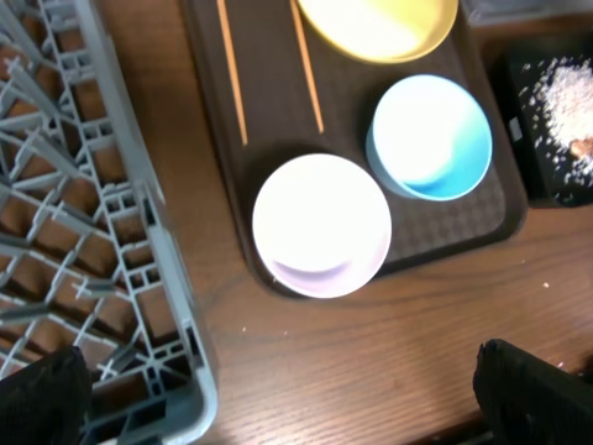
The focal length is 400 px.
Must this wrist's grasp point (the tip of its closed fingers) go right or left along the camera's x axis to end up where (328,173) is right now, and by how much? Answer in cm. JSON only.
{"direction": "right", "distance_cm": 3.3}

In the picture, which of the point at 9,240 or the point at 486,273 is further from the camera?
the point at 486,273

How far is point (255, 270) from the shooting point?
36.3 centimetres

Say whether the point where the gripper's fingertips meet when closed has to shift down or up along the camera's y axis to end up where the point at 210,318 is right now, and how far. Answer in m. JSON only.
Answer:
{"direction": "down", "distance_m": 0.050}

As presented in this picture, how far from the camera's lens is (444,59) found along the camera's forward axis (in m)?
0.445

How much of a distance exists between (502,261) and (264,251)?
25.4 cm

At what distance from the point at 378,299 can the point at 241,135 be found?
204mm

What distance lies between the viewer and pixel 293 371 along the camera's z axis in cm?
35.8

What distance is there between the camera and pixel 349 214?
0.374 meters

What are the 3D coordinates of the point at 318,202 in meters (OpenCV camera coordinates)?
(0.019, -0.019, 0.377)

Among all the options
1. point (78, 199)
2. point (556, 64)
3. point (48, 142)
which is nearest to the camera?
point (48, 142)

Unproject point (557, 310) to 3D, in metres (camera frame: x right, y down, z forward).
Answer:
(0.273, 0.092, 0.431)

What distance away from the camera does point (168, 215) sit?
0.350m

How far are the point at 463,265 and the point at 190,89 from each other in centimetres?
32.0

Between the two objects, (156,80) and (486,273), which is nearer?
(156,80)

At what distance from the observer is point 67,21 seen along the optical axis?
350 mm

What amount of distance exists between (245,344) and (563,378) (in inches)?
12.02

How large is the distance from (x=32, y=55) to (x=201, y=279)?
0.240m

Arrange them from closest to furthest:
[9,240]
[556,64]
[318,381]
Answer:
1. [9,240]
2. [318,381]
3. [556,64]

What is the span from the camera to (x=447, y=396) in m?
0.388

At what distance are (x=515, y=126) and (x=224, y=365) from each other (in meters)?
0.374

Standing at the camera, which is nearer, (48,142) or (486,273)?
(48,142)

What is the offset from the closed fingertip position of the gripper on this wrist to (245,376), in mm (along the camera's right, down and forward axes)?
(-39, 101, 253)

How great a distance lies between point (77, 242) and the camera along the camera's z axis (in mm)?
325

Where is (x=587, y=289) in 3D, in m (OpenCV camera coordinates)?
(0.312, 0.072, 0.443)

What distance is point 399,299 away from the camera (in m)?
0.392

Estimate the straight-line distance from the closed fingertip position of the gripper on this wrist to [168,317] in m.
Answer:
0.263
